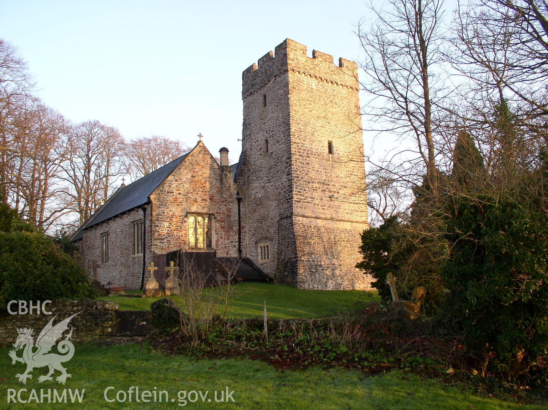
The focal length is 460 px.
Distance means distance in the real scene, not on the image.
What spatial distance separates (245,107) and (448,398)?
19.9 metres

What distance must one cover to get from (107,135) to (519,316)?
32.9 metres

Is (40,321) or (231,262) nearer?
(40,321)

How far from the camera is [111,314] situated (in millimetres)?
11242

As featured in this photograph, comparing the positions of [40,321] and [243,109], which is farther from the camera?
[243,109]

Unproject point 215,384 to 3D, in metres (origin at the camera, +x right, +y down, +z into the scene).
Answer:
(-1.02, 3.10, 7.96)

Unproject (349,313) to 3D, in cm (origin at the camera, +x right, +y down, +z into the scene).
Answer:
(174, 252, 1064)

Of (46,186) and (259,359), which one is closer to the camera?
(259,359)

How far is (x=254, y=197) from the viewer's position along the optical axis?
23141 mm

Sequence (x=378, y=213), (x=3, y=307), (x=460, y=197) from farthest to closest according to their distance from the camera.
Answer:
(x=378, y=213), (x=3, y=307), (x=460, y=197)

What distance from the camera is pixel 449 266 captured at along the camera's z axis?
28.2 feet

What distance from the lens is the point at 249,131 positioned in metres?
24.2

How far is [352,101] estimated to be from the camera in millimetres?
24438

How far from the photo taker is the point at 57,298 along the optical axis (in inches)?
432

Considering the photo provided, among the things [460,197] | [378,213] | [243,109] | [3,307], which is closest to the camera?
[460,197]

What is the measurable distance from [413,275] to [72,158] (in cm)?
2728

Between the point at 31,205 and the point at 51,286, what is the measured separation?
18068mm

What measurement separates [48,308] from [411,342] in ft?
26.7

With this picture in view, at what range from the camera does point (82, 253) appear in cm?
2808

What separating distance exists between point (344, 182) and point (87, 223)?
16.6 meters

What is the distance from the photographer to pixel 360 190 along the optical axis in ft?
46.0

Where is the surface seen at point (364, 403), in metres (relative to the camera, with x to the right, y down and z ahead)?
(1.40, 3.08, 7.17)

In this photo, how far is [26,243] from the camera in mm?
11547
